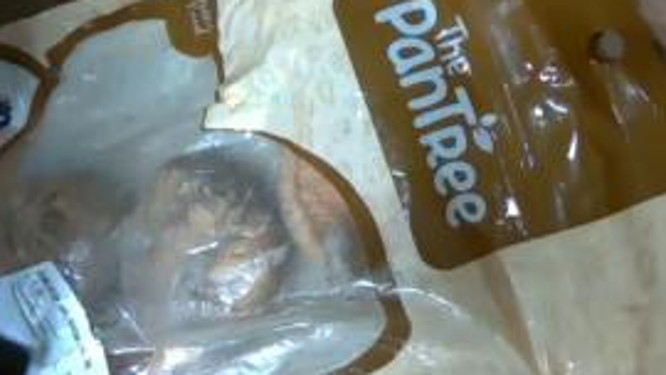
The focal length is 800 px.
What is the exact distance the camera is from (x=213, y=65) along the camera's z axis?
0.218 metres

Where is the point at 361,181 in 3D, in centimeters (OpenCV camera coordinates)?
(0.7, -0.2, 18.5)

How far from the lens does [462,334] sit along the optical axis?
0.614 feet

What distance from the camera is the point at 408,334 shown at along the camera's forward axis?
0.634ft

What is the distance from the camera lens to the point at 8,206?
0.244m

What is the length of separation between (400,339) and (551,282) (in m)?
0.040

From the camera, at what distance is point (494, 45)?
17.5 centimetres

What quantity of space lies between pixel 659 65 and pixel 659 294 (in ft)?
0.167

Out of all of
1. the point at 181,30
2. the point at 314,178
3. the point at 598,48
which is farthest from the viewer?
the point at 181,30

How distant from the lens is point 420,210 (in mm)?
180

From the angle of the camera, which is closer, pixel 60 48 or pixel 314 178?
pixel 314 178

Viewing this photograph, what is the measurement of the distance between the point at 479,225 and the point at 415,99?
1.24 inches

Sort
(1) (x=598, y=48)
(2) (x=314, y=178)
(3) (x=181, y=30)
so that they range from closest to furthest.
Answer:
(1) (x=598, y=48), (2) (x=314, y=178), (3) (x=181, y=30)

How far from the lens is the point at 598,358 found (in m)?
0.177

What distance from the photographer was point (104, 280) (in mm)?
229

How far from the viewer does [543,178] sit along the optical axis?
6.83 inches

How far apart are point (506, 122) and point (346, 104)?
0.037 meters

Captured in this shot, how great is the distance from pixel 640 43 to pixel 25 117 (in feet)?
0.574

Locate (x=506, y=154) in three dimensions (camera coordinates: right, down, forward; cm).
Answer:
(3.9, -0.7, 17.5)

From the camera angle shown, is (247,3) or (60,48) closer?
(247,3)

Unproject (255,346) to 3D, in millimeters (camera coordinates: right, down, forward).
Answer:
(-19, 40, 214)

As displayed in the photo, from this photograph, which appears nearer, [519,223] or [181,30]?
[519,223]

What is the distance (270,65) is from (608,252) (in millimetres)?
90
